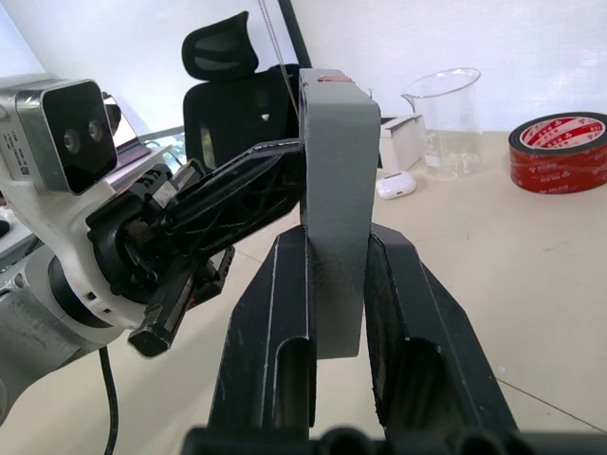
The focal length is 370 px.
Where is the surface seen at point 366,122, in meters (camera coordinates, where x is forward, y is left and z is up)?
(0.078, -0.014, 0.021)

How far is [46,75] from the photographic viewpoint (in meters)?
0.148

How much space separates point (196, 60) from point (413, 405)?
3.921 ft

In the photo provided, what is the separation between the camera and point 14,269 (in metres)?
0.161

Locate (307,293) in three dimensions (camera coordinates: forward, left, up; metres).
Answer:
(0.070, -0.001, -0.013)

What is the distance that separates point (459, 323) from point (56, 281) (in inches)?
6.52

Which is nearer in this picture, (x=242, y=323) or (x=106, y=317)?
(x=242, y=323)

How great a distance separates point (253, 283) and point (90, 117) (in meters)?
0.115

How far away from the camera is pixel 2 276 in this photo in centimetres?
16.5

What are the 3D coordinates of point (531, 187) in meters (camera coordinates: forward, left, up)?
(0.414, -0.260, 0.041)

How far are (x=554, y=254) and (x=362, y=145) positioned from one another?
1.081 feet

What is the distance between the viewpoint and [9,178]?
129 mm

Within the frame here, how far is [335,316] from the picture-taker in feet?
0.310

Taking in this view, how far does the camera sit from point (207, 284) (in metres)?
0.163

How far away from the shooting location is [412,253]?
3.19 inches

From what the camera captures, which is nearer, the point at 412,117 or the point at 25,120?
the point at 25,120

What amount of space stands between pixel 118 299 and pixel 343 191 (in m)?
0.112

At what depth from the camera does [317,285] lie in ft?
0.296

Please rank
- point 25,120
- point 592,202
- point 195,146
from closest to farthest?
point 25,120
point 592,202
point 195,146

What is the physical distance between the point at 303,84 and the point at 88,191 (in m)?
0.109

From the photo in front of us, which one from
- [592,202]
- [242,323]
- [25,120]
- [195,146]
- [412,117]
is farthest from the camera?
[195,146]

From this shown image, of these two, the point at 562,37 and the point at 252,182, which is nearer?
the point at 252,182

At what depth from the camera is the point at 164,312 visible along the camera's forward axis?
0.124m
